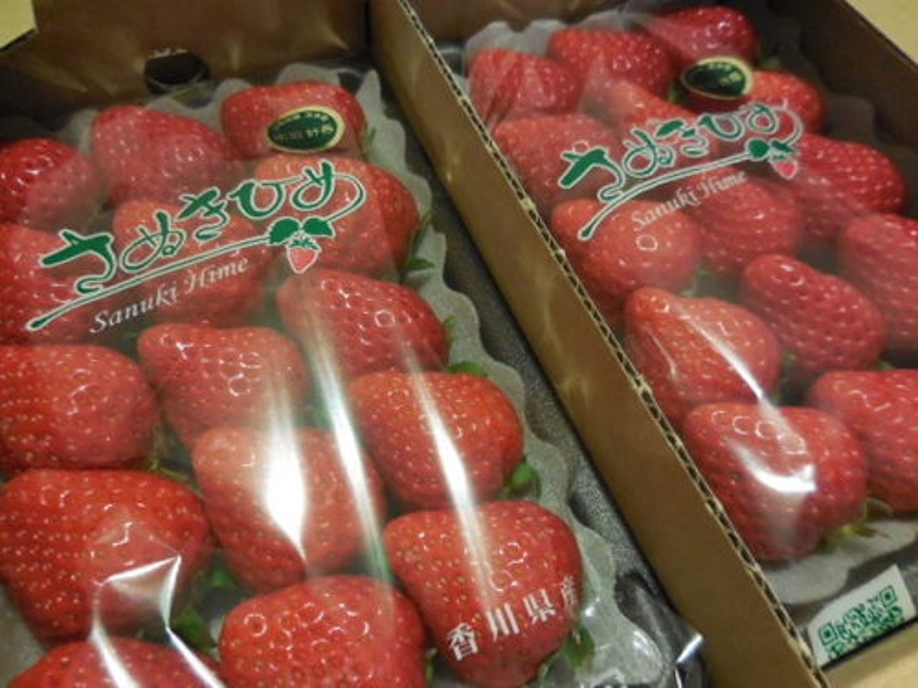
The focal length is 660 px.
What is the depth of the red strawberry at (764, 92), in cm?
22.5
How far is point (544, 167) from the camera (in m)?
0.19
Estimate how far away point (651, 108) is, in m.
0.20
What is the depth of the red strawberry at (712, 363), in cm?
16.4
